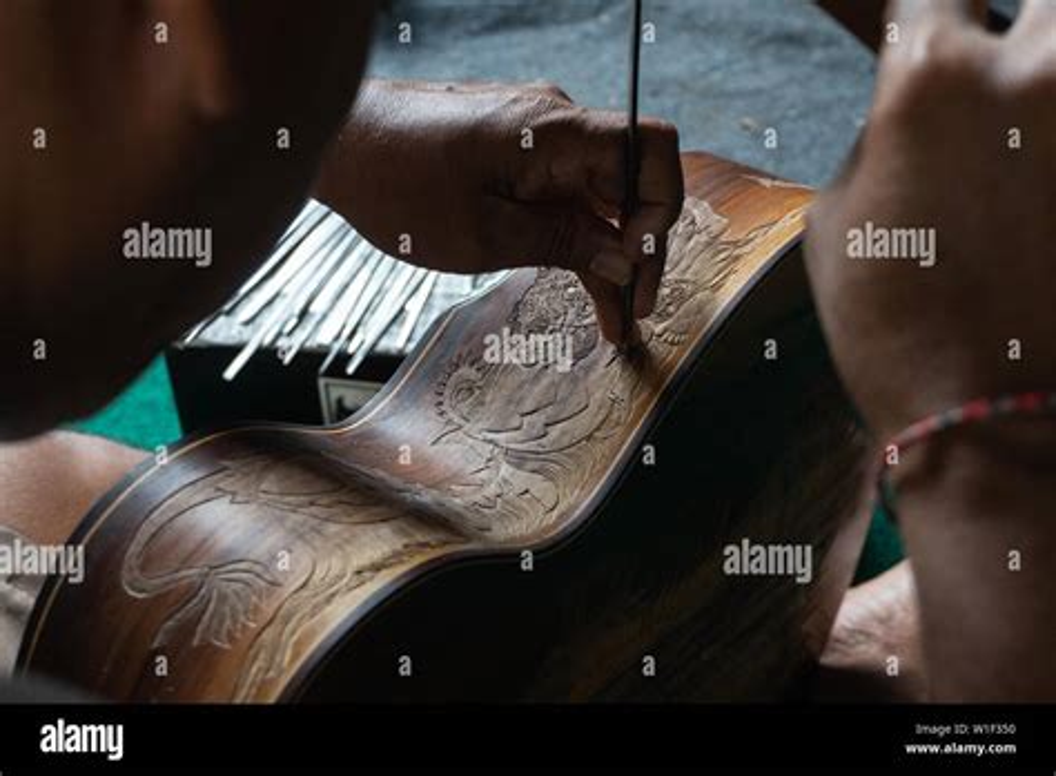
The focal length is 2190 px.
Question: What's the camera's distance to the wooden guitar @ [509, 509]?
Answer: around 105.4 centimeters

